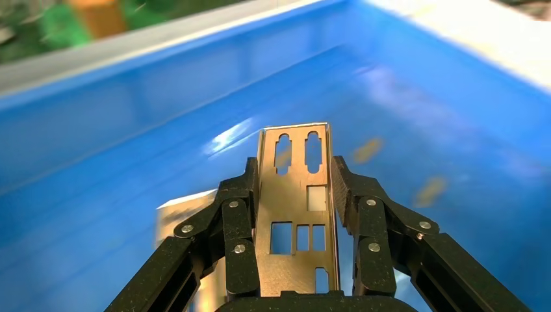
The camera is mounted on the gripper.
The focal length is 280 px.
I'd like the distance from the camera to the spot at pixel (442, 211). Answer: Around 26.9 centimetres.
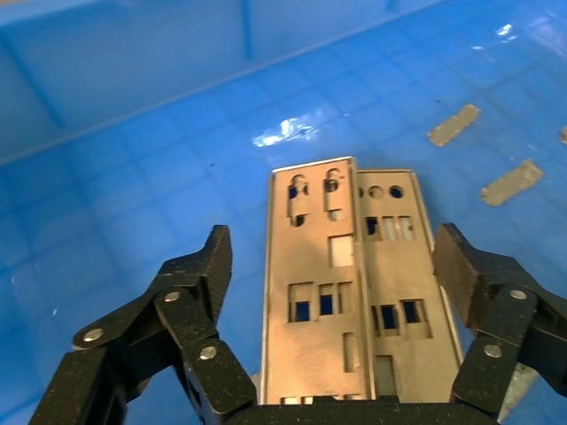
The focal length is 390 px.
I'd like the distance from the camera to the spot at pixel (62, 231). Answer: Around 20.0 centimetres.
